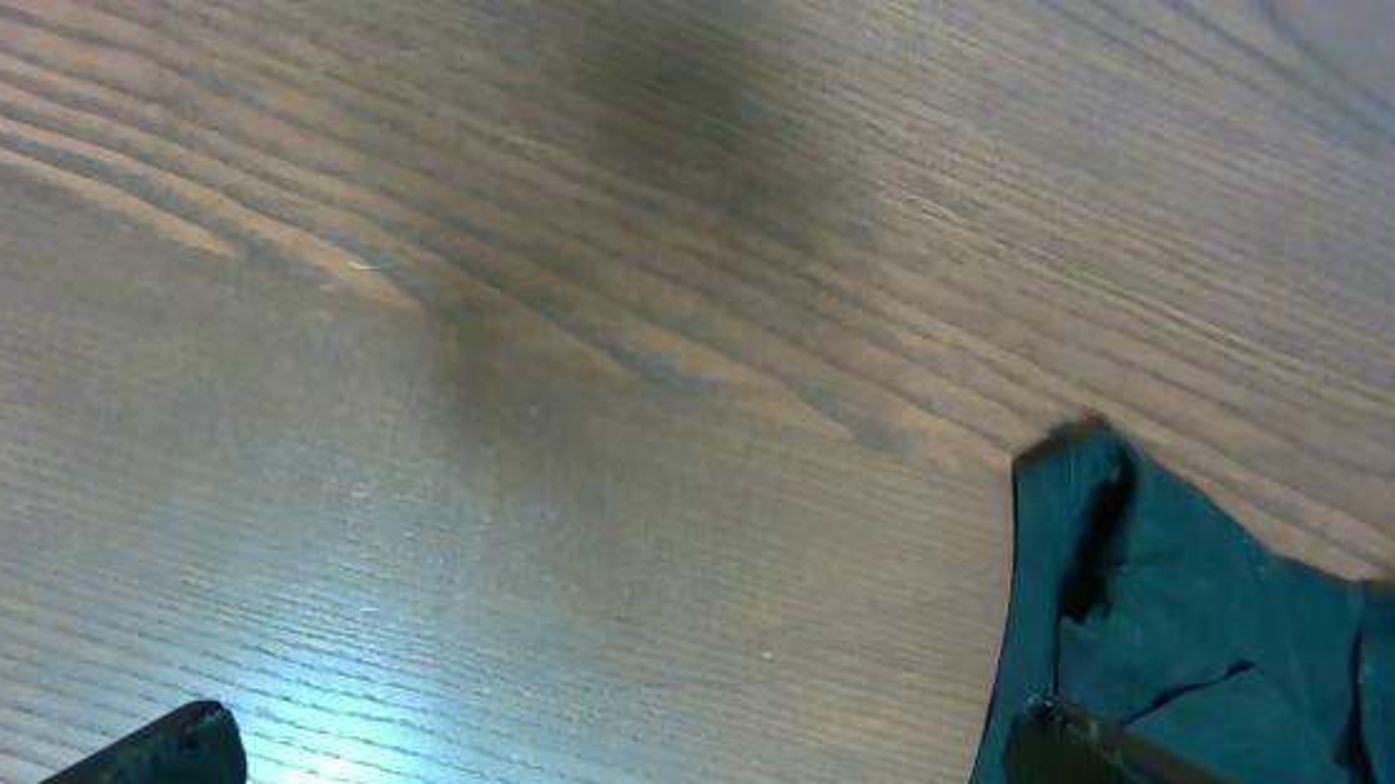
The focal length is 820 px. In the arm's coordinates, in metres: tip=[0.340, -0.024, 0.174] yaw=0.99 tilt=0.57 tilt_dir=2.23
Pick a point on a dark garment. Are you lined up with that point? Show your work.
Dark garment: pixel (1250, 657)
Spot straight below the gripper: (511, 596)
Error right in the picture ≈ 0.297 m
Error up in the picture ≈ -0.025 m
Picture right, in the arm's axes = (cos(yaw), sin(yaw)) = (cos(0.99), sin(0.99)) = (0.549, 0.836)
Picture up, in the arm's axes = (-sin(yaw), cos(yaw)) = (-0.836, 0.549)
Move = error right * picture right + error up * picture up = 0.297 * (0.549, 0.836) + (-0.025) * (-0.836, 0.549) = (0.184, 0.235) m
Target = tip + move = (0.340, -0.024) + (0.184, 0.235) = (0.524, 0.211) m
Distance to move = sqrt(0.184^2 + 0.235^2) = 0.298 m
Lined up (within 0.02 m)? 0.298 >= 0.02, so no
